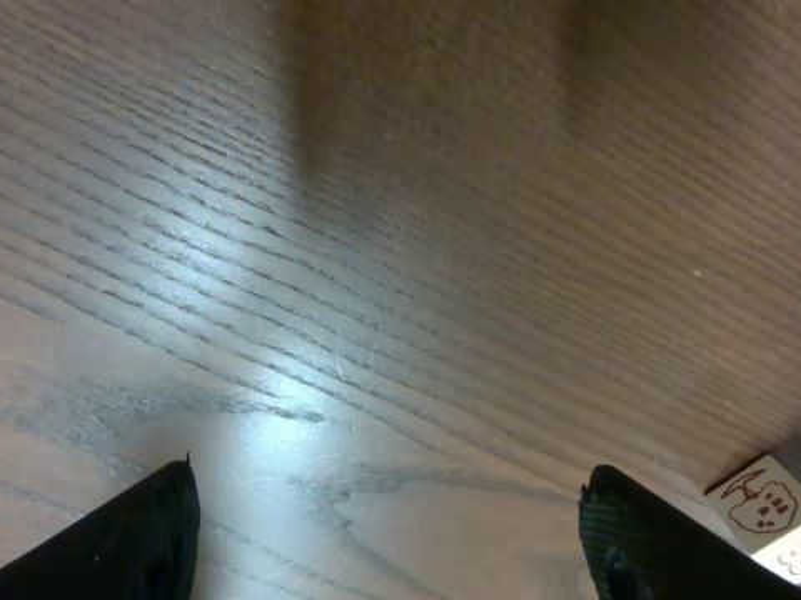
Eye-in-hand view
Tell me whether the block seen at (793, 539) is left or right of the end effector.
Answer: Right.
How far does the hand have to reach forward to get level with the block seen at (793, 539)? A rough figure will do.
Answer: Approximately 6 cm.
Teleop question: on the wrist feed, do I drive up or down to aim at the block seen at (793, 539)?
Answer: Down.
